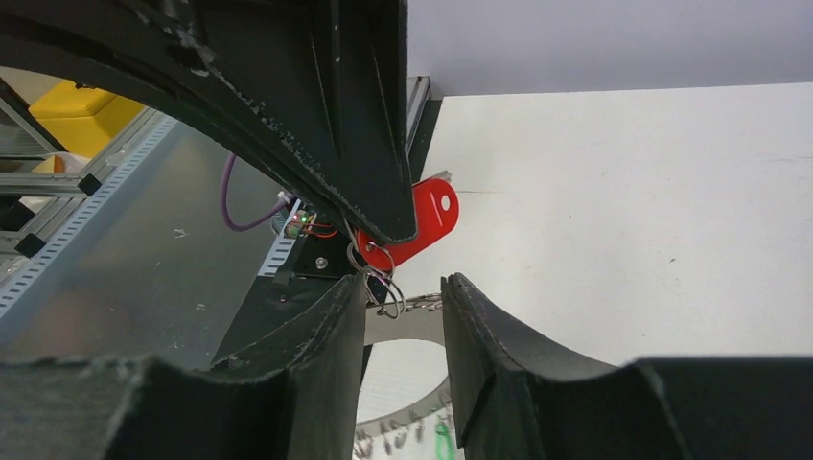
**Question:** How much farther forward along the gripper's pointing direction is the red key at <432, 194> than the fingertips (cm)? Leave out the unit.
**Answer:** 3.0

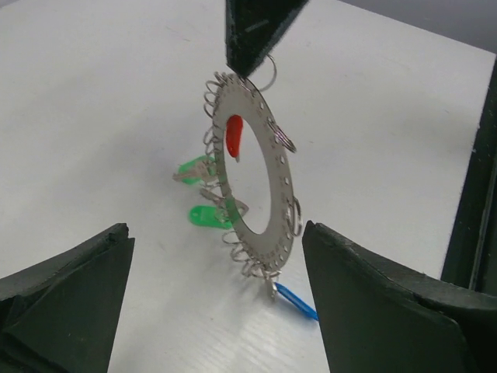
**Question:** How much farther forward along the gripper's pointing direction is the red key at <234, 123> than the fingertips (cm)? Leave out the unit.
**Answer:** 9.6

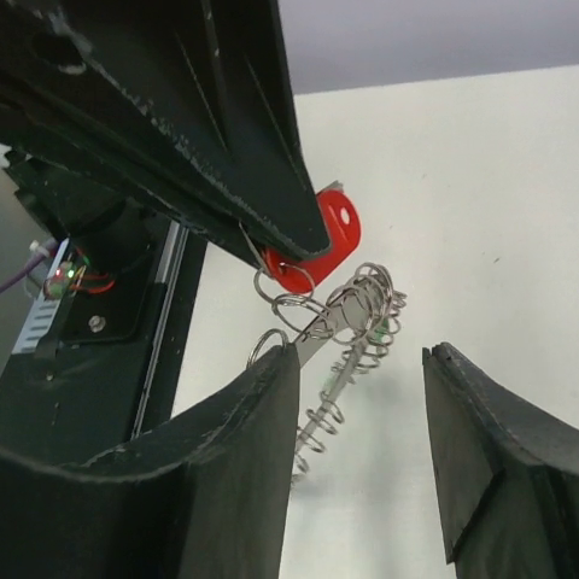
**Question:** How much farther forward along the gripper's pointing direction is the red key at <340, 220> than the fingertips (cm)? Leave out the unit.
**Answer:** 5.0

